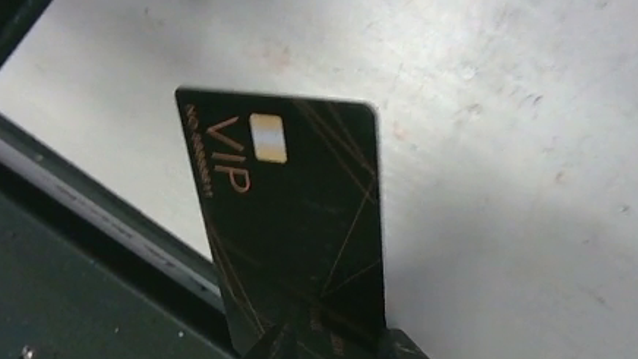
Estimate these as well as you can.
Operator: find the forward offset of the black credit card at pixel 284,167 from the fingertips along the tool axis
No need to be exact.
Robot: Still 0.02 meters.
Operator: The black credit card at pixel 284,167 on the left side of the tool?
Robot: yes
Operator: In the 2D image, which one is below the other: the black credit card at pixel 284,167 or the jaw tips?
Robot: The jaw tips appear below the black credit card at pixel 284,167 in the 2D image.
